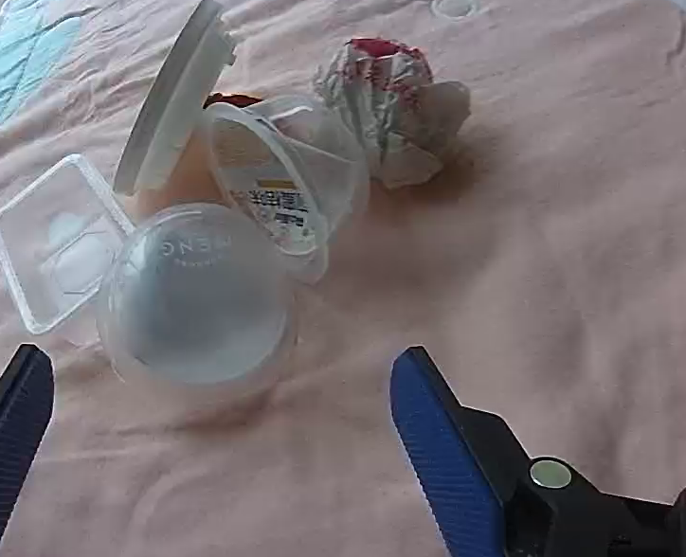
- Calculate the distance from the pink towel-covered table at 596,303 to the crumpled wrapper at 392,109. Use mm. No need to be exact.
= 96
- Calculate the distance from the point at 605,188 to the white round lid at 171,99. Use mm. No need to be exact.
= 163
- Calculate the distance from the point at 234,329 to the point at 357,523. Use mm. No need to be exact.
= 75
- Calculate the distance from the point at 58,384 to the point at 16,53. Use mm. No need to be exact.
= 329
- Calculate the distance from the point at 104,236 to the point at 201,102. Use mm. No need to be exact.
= 87
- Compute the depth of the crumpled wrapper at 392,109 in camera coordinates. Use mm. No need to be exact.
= 197
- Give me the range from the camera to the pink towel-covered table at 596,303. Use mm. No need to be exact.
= 179
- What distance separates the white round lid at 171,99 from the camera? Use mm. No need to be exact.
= 196
